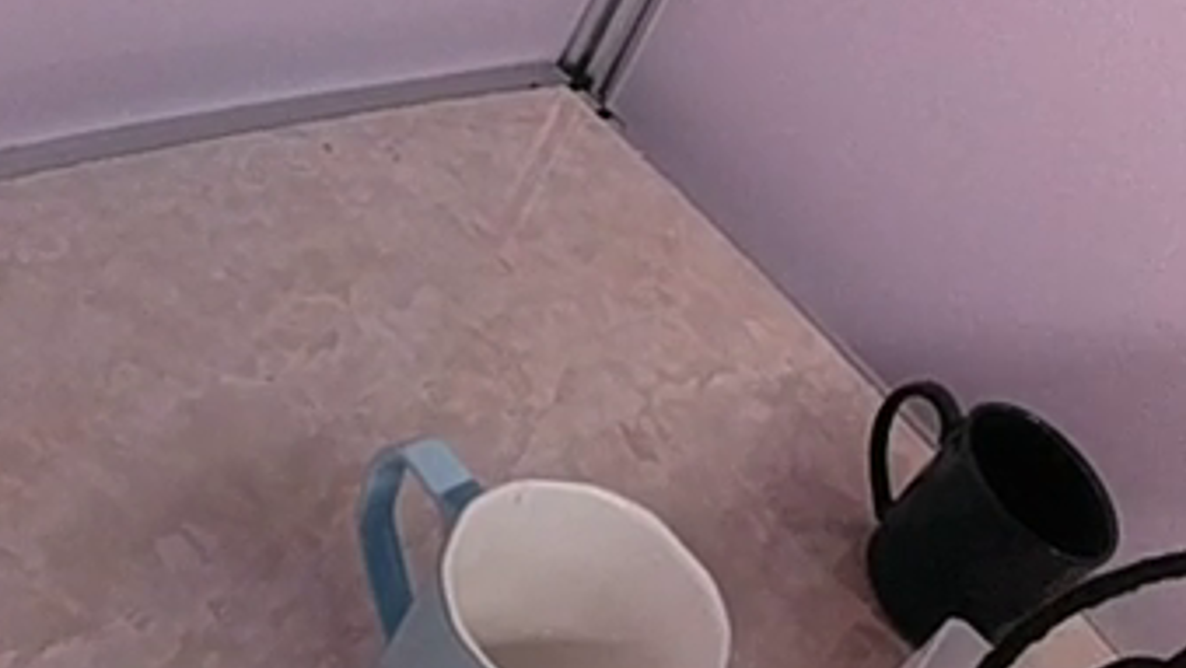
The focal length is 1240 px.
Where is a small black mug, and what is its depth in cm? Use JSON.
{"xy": [1002, 522], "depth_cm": 46.3}
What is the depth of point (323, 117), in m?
0.649
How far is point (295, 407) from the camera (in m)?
0.485
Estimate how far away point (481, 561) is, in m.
0.346
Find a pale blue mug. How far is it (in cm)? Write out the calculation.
Position in the image: (568, 638)
Opposite edges: (385, 650), (725, 659)
Apparent span = √((725 − 385)² + (659 − 650)²) = 340 px
True span ≈ 9.2 cm
Depth = focal length × true span / apparent span = 1240 × 9.2 / 340 = 33.6 cm
